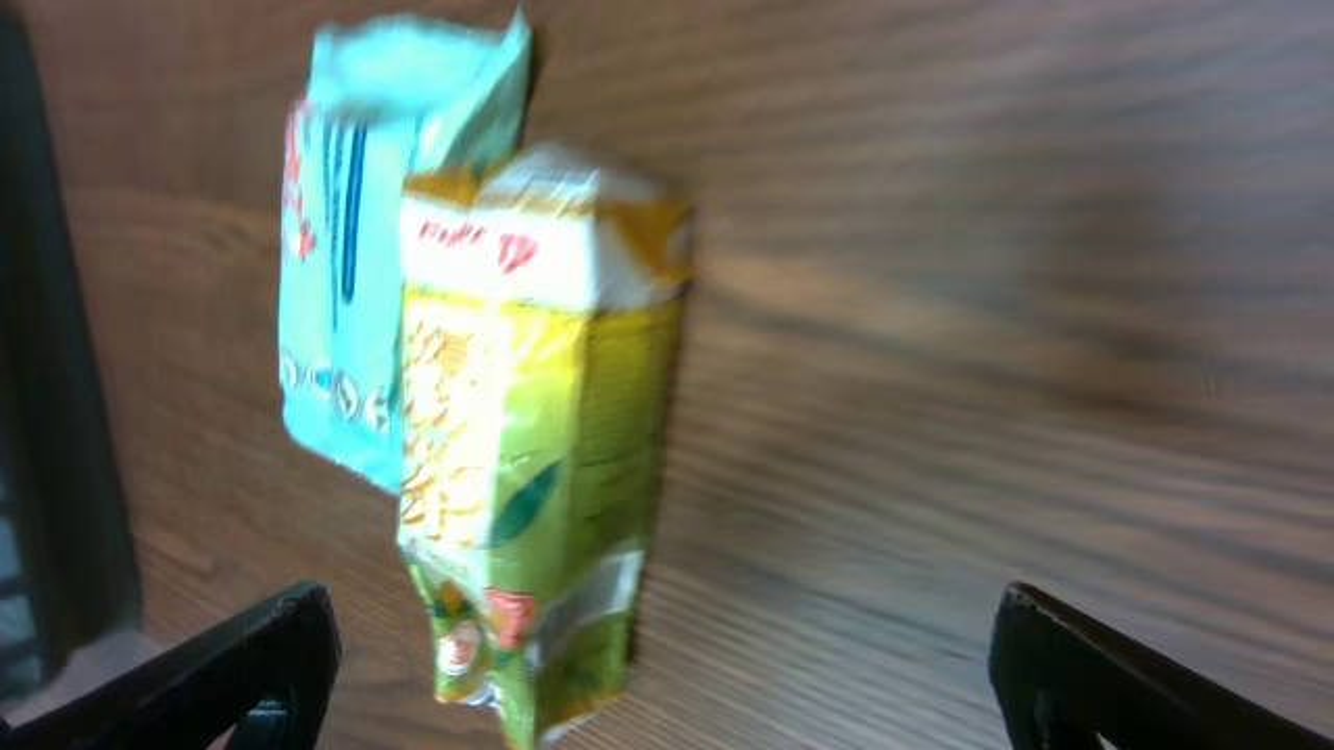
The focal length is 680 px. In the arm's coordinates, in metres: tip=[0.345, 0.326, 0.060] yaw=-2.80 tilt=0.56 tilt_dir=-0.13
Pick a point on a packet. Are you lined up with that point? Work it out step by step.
Packet: pixel (545, 242)
Where the gripper would land: (810, 477)
Error right in the picture ≈ -0.041 m
Error up in the picture ≈ 0.053 m
Picture right, in the arm's axes = (cos(yaw), sin(yaw)) = (cos(-2.80), sin(-2.80)) = (-0.942, -0.335)
Picture up, in the arm's axes = (-sin(yaw), cos(yaw)) = (0.335, -0.942)
Move = error right * picture right + error up * picture up = -0.041 * (-0.942, -0.335) + 0.053 * (0.335, -0.942) = (0.056, -0.036) m
Target = tip + move = (0.345, 0.326) + (0.056, -0.036) = (0.401, 0.290) m
Distance to move = sqrt(0.056^2 + (-0.036)^2) = 0.067 m
Lined up (within 0.02 m)? 0.067 >= 0.02, so no
